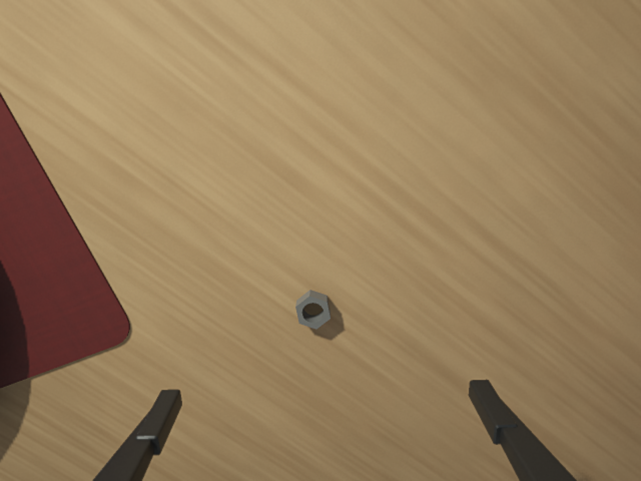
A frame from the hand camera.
depth to the nut at x=311, y=319 (inches): 8.7
the spot at x=45, y=43 depth (from camera) (inches): 7.5
sensor-to-spot at x=29, y=194 distance (inches): 8.2
range the spot at x=220, y=455 to the spot at x=29, y=194 (inches): 6.9
depth reading for the spot at x=220, y=455 (inches): 9.9
the spot at x=603, y=390 depth value (inches): 9.2
depth reading for the spot at x=298, y=44 (inches): 7.4
